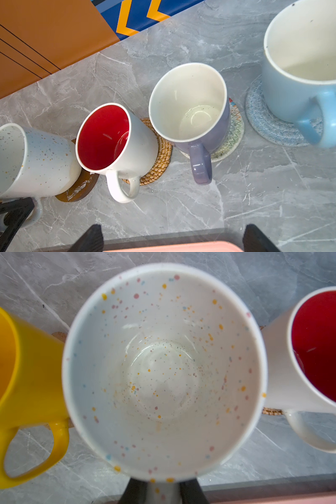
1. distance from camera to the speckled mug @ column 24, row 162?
0.205 m.
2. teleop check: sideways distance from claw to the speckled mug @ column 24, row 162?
Left: 0.173 m.
